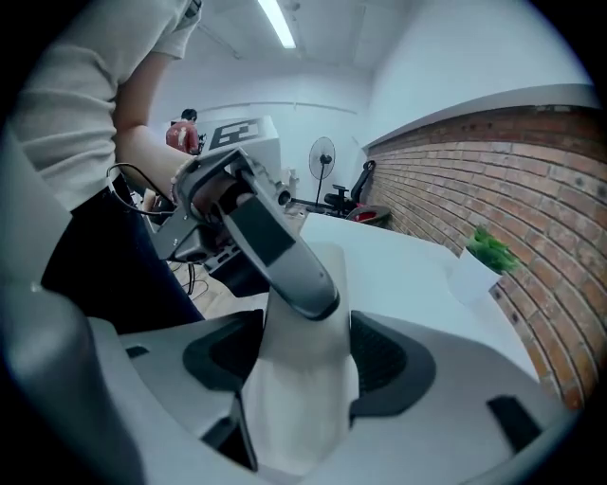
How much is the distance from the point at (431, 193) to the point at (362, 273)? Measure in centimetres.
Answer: 95.1
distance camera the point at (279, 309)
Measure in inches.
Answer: 2.9
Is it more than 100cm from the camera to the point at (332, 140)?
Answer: Yep
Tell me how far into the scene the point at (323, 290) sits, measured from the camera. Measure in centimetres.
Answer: 9.8
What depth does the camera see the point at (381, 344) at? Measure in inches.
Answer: 1.7
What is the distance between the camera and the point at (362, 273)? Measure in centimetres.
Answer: 26.3
